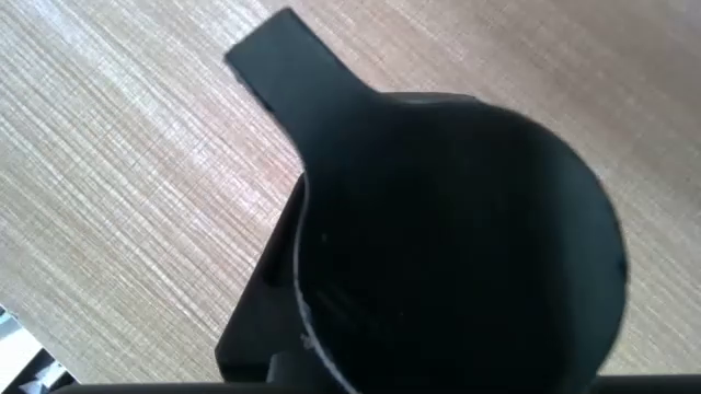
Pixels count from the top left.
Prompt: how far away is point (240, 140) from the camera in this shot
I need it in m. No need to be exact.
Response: Its depth is about 0.18 m.

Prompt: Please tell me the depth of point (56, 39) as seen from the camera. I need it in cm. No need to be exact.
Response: About 19 cm.

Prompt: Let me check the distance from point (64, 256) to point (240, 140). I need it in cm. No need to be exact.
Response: roughly 10 cm

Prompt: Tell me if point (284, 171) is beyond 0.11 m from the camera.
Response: yes

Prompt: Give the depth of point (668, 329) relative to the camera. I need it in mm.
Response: The camera is 175 mm from point (668, 329).

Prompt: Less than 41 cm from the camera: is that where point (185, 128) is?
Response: yes

